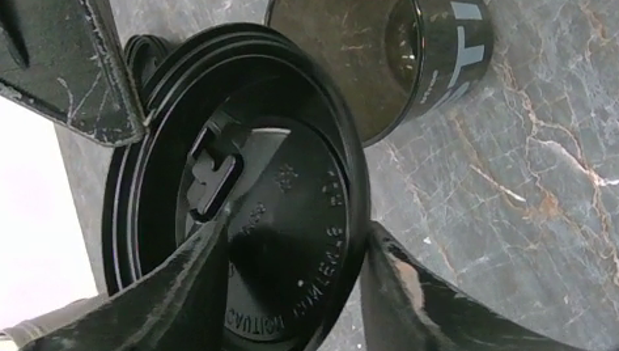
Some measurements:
Q: Report the depth value at point (3,59).
A: around 5.6 inches
Q: I'm trying to figure out if point (478,325) or point (251,246) is closer to the camera. Which?
A: point (478,325)
Q: Point (237,87) — depth?
A: around 6.6 inches
Q: Tell me how far into the scene point (499,43) sits, measured from the camera.
A: around 11.3 inches
Q: How far is point (308,26) from where the picture was taken?
A: around 10.9 inches
Q: Distance of point (571,237) from the lens?
A: around 11.1 inches
